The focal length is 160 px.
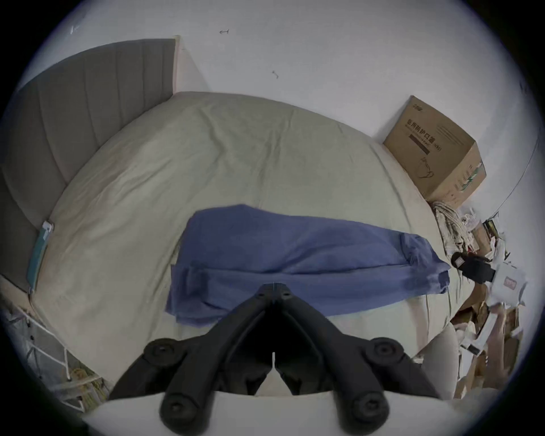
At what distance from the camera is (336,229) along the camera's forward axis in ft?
0.97

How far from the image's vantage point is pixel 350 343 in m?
0.05

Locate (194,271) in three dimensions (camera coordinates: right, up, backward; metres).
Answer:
(-0.102, -0.069, -0.188)

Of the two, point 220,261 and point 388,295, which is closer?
point 220,261

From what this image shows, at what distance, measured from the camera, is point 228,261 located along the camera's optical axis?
0.21 meters

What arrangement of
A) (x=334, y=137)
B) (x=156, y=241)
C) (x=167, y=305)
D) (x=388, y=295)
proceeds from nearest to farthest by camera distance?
(x=167, y=305), (x=156, y=241), (x=388, y=295), (x=334, y=137)

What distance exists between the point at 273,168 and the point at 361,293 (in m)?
0.32

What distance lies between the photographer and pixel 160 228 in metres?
0.21

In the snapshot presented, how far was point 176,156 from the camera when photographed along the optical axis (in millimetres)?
313

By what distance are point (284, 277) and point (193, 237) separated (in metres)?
0.14

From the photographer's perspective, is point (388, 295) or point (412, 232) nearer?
point (388, 295)

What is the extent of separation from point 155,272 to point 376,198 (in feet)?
1.84

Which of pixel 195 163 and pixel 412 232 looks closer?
pixel 195 163

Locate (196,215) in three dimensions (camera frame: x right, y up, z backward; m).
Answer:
(-0.123, 0.006, -0.242)

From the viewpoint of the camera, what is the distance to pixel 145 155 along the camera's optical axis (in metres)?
0.29

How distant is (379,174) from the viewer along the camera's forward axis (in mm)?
554

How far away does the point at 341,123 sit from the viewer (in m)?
0.87

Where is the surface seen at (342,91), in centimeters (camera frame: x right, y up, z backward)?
(42.4, 77.9, -72.5)

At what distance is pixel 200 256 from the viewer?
8.09 inches

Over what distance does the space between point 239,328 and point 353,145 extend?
820 mm

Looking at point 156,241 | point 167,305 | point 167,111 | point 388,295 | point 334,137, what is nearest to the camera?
point 167,305

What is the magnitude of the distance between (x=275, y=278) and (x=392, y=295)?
0.819 ft

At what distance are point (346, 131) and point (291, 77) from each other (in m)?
0.45
